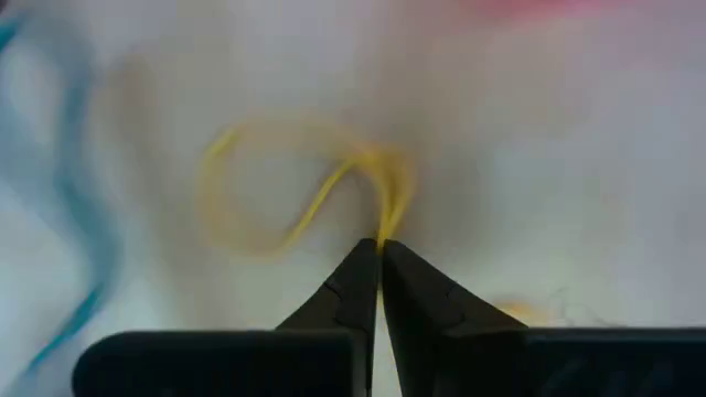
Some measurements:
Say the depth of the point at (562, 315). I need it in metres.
Around 0.105 m.
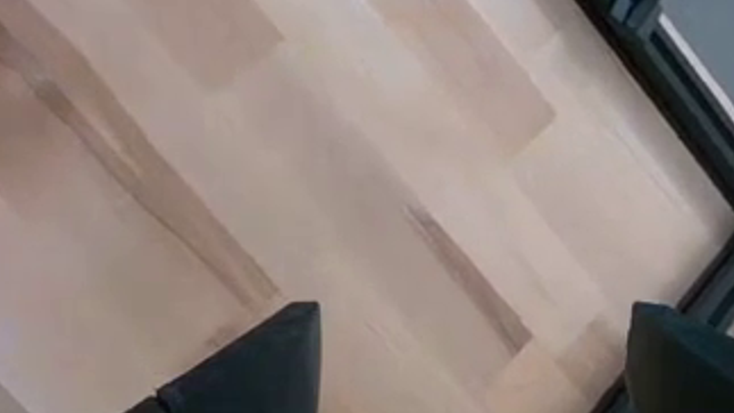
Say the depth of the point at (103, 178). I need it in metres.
Around 0.304 m.
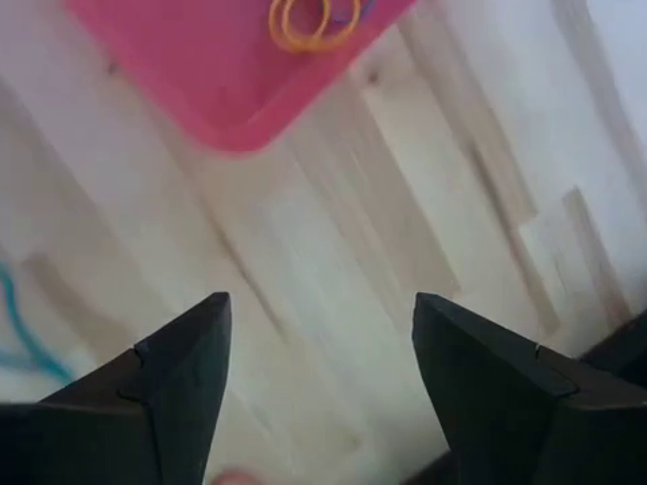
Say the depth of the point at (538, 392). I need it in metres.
Around 0.066 m.
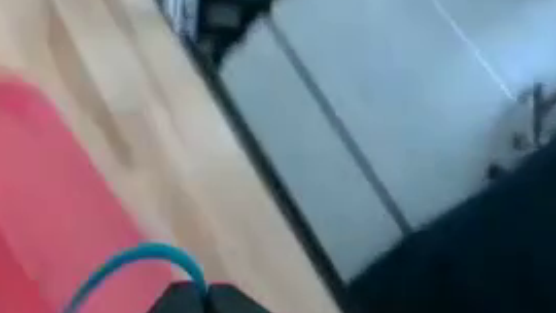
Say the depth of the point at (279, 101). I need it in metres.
Around 2.273 m.
